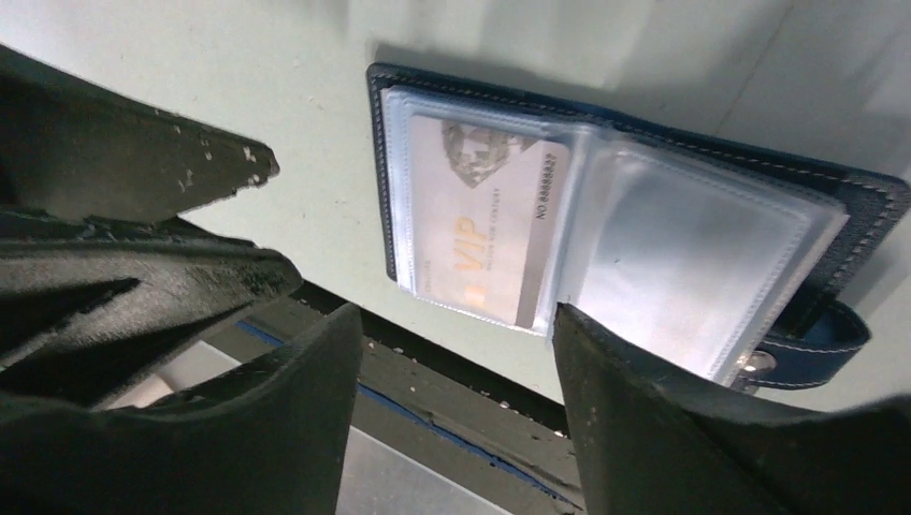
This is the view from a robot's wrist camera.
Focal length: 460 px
how wide would u say the protruding credit card is
[cm] A rough figure will do.

6

I want to know how far the small strap is from the camera. [cm] A rough figure will do.

14

How far is the small strap at x=811, y=358 located from the protruding credit card at x=488, y=174? [cm] A rough figure will do.

12

